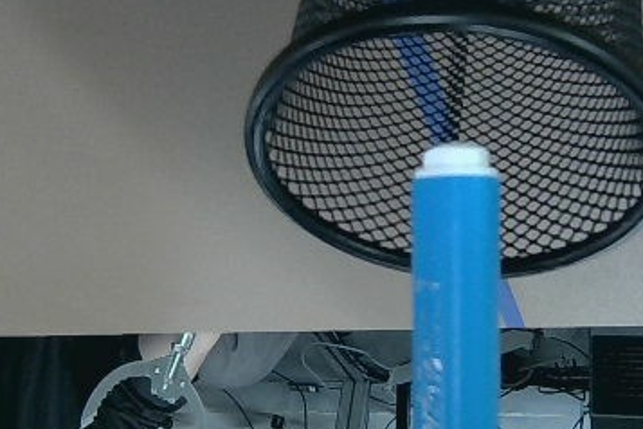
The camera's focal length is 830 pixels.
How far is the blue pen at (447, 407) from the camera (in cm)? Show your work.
Real span ~ 1.3 cm
Edge pixels: (413, 407), (498, 407)
Span in pixels = 498 - 413 = 85 px
Depth = focal length * real span / span in pixels = 830 * 1.3 / 85 = 12.7 cm
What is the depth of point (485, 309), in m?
0.121
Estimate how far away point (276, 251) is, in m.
0.423
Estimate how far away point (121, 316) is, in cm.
51.8
